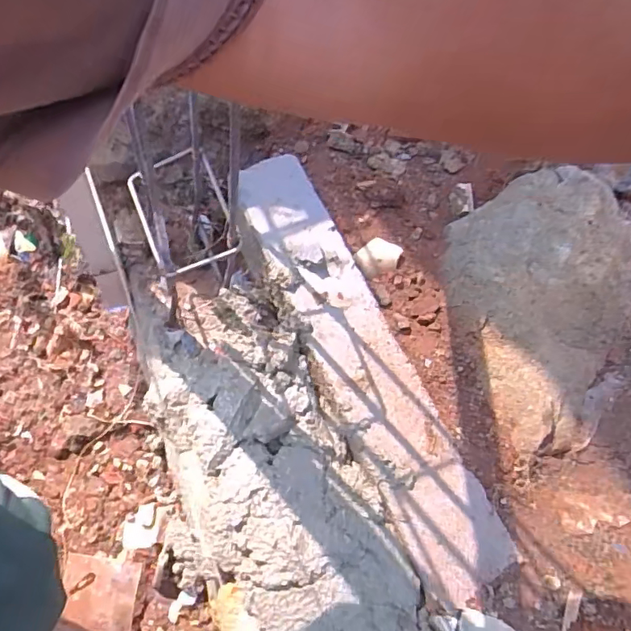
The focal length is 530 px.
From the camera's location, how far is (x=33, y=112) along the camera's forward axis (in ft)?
0.412

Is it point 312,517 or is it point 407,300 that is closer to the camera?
point 312,517

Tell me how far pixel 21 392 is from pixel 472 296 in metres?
0.516

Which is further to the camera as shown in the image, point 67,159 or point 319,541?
point 319,541

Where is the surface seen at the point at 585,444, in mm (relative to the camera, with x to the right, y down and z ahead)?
(229, 109, 449)

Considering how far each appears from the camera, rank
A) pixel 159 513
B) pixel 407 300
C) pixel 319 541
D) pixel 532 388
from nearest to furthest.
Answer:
1. pixel 319 541
2. pixel 532 388
3. pixel 407 300
4. pixel 159 513

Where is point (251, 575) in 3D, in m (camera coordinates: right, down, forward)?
(-0.045, 0.185, 0.375)

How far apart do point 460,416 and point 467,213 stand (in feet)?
0.693

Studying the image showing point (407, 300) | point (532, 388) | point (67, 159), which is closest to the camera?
point (67, 159)

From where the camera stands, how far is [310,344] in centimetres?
45.2

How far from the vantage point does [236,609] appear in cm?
37.2

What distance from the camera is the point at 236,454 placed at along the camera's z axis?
41.4 cm

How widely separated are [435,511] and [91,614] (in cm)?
36.3

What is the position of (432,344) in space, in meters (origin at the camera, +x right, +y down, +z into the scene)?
(0.105, 0.026, 0.475)

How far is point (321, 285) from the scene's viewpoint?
469mm

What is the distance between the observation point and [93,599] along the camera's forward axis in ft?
1.707

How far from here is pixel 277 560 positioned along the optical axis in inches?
14.86

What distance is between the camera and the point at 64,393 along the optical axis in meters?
0.609

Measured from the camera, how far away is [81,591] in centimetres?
52.1

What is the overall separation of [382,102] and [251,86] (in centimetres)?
3.5

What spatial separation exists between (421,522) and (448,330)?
17.4 centimetres

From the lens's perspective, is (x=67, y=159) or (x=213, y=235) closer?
(x=67, y=159)

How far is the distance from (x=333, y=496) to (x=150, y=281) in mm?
299
